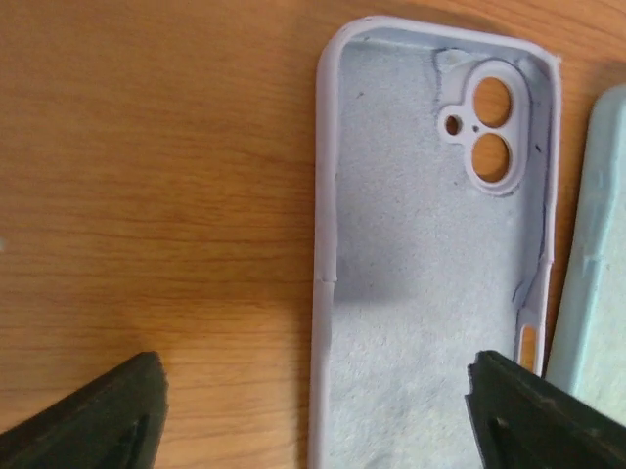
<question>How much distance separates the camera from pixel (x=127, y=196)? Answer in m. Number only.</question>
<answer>0.095</answer>
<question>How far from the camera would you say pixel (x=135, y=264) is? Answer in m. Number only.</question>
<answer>0.097</answer>
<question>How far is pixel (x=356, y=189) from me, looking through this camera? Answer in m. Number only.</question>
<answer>0.109</answer>
